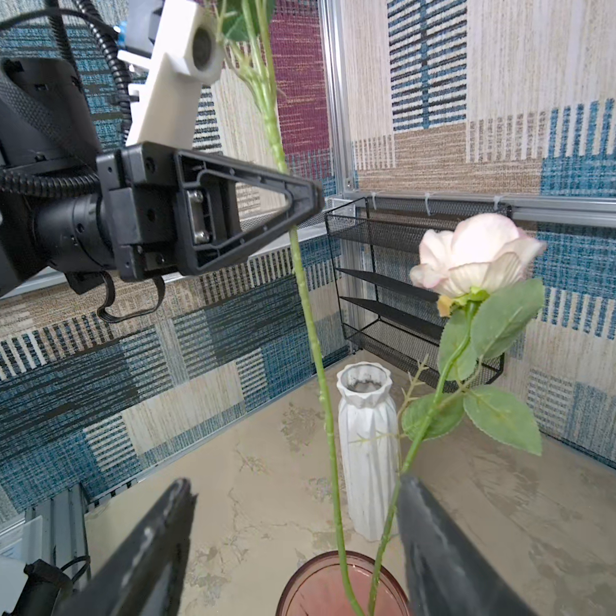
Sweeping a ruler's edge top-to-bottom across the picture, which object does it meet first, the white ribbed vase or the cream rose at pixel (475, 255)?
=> the cream rose
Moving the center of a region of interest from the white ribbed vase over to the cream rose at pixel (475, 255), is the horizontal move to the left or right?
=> right
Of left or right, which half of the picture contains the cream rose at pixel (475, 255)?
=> right
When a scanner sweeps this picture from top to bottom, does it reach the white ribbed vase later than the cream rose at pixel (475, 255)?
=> yes
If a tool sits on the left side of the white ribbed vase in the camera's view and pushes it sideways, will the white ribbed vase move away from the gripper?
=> yes
